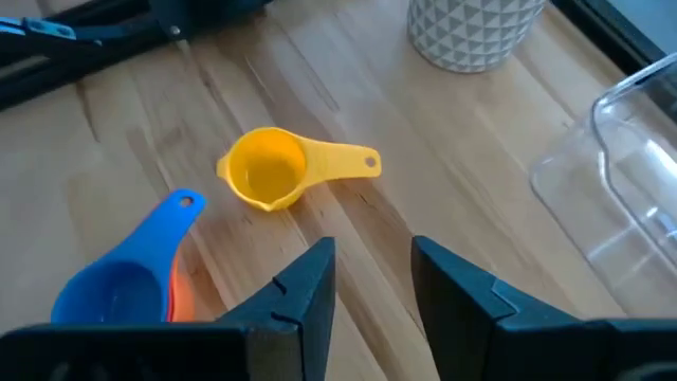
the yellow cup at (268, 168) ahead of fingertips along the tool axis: 22.5 cm
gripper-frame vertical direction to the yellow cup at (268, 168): down
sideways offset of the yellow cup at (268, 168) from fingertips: left by 8.6 cm
